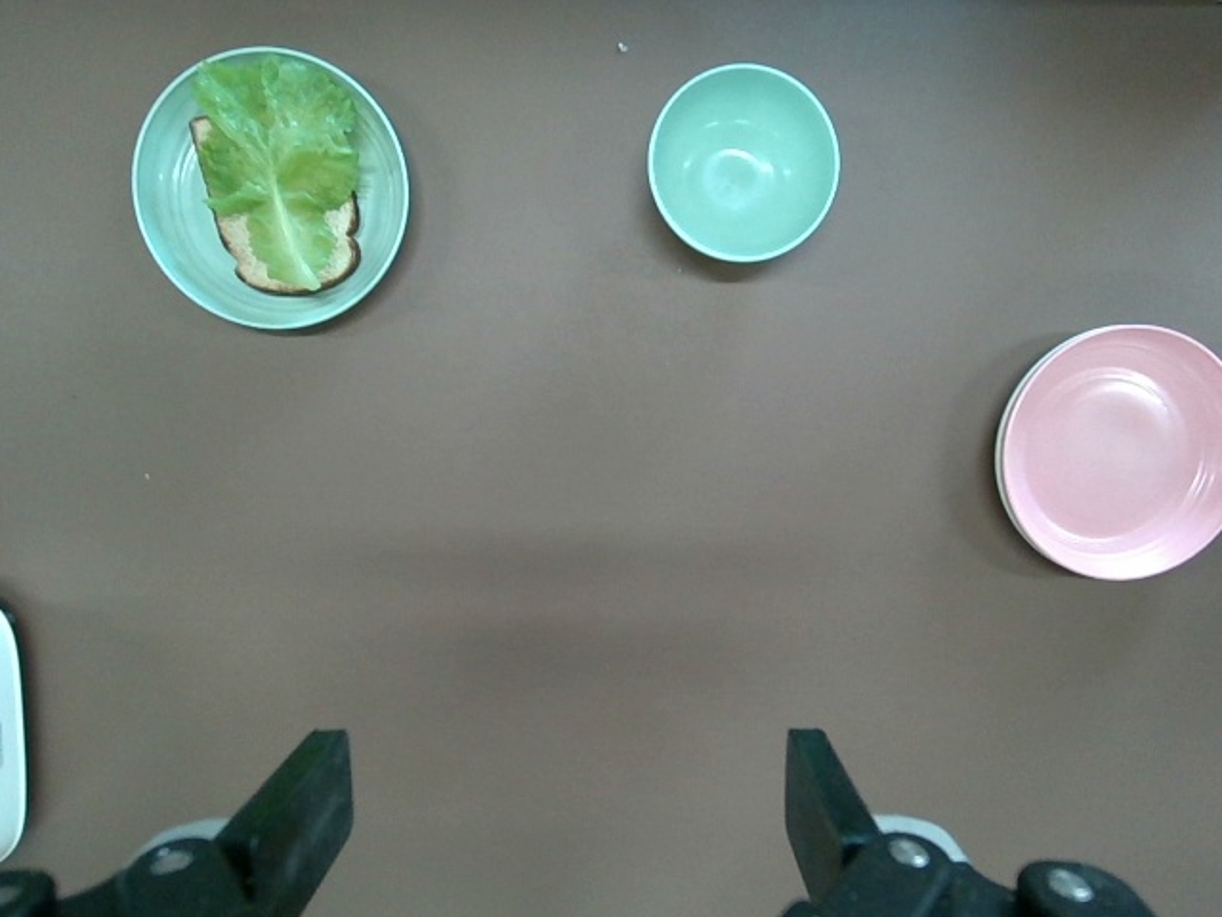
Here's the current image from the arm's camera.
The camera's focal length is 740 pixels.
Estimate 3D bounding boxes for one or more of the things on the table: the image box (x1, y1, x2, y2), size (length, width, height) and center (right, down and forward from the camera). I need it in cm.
light green plate: [132, 48, 409, 331], [20.2, 19.9, 1.7], [-25.2, -20.0, 55.6] cm
green bowl: [647, 63, 840, 262], [13.4, 13.2, 3.7], [9.6, -21.4, 54.9] cm

